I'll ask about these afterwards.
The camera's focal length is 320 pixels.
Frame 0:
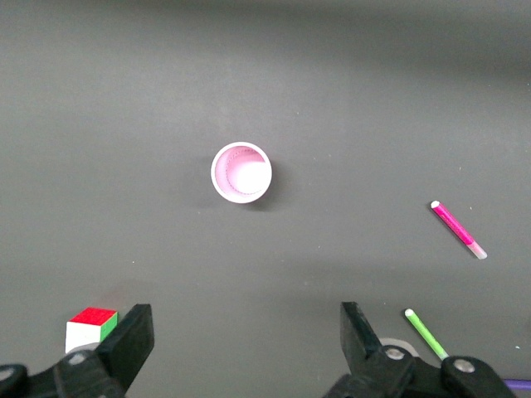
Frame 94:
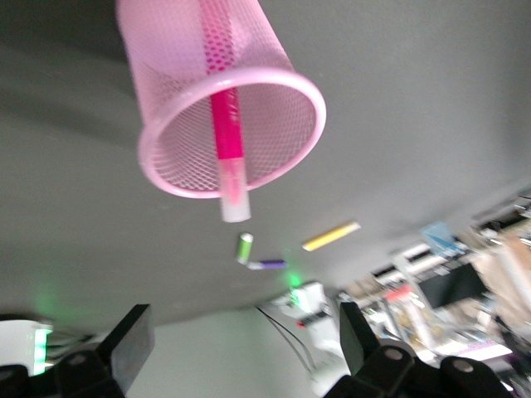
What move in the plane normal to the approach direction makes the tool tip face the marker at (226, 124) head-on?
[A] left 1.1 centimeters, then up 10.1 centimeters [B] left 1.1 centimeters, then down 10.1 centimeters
A
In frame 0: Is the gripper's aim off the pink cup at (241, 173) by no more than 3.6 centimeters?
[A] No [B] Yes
A
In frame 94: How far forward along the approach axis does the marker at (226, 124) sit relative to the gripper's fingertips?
0.7 centimeters
